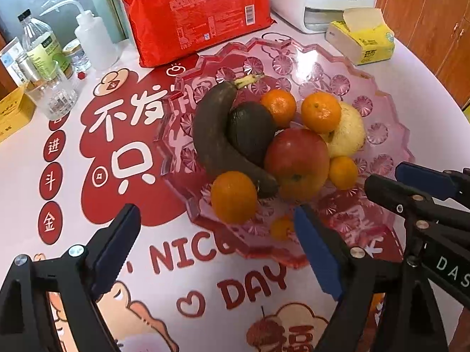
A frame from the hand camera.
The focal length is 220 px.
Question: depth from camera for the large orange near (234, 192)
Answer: ~14.6 cm.

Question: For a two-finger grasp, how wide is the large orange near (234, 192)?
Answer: ~3.2 cm.

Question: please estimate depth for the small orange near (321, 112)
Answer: ~17.9 cm.

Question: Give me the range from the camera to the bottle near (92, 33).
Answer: ~31.8 cm.

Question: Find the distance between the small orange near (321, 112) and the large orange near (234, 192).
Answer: ~10.9 cm.

